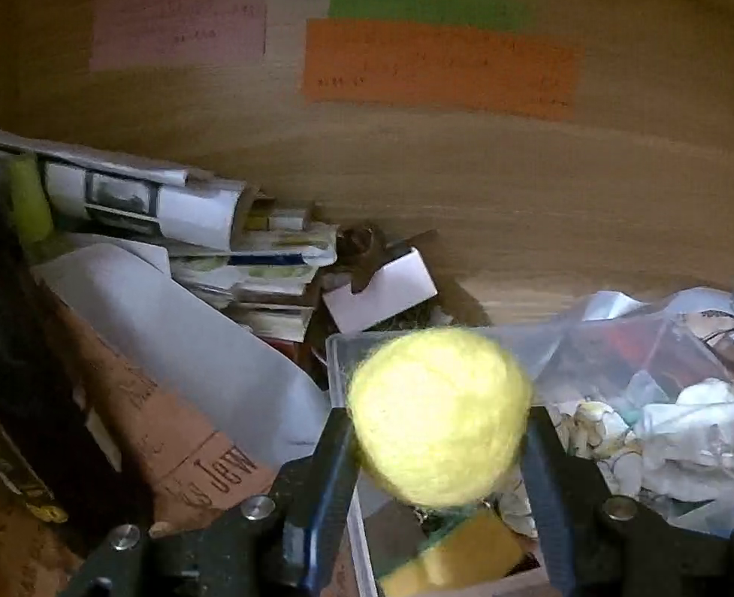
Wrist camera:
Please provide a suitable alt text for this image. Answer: A gripper holds a fuzzy yellow ball over a cluttered plastic bin.
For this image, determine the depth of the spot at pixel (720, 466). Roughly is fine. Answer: 178 mm, roughly.
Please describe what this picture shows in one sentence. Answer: A pair of dark gripper fingers holds a fuzzy yellow ball above a clear plastic container, with papers and assorted items nearby against a wooden surface.
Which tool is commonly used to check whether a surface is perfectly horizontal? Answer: A spirit level.
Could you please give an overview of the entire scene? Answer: Two dark gripper fingers hold a fuzzy yellow ball over a translucent plastic container filled with assorted items. To the left are stacked and folded papers, brown printed paper and a dark object. Behind them is a wood-grain surface bearing pink, green and orange paper notes.
